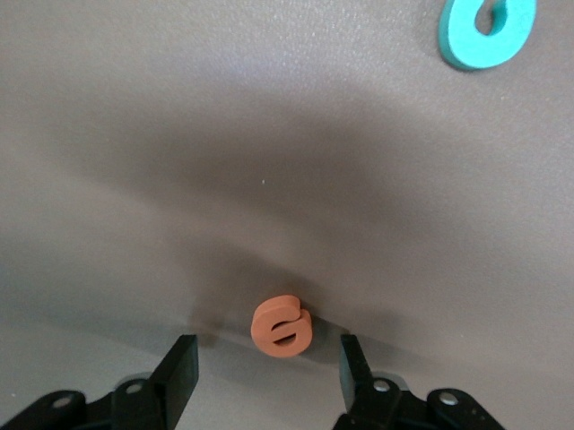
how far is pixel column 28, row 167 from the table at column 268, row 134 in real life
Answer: Best guess: 4 inches.
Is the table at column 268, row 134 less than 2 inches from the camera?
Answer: no
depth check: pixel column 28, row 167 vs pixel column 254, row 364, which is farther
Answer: The more distant is pixel column 254, row 364.
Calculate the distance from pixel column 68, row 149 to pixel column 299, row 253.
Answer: I'd say 4 inches.
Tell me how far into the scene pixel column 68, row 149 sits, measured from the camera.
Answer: About 5 inches from the camera.
